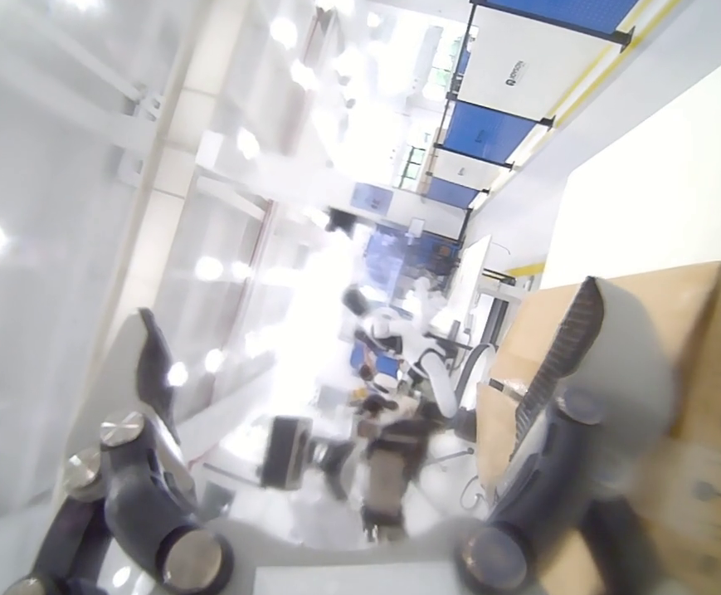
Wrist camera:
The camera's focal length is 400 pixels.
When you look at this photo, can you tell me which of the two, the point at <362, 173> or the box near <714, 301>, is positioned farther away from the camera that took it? the point at <362, 173>
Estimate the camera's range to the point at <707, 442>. approx. 0.200 m
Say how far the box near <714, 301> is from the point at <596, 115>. approx. 3.564 m
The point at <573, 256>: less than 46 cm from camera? no
